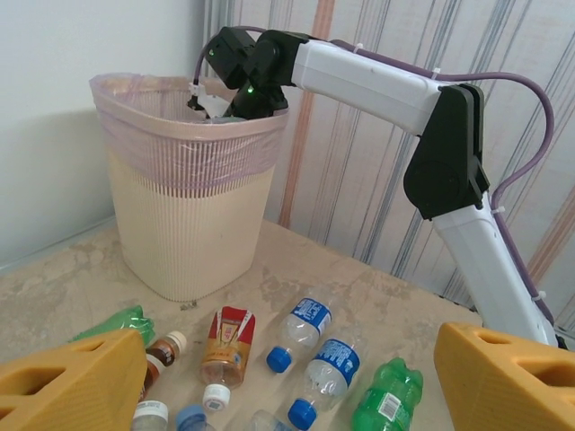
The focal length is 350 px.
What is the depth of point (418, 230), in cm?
73.2
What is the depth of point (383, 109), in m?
0.397
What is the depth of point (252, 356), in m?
0.497
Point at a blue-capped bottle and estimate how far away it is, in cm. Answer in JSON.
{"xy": [328, 376], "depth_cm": 42.9}
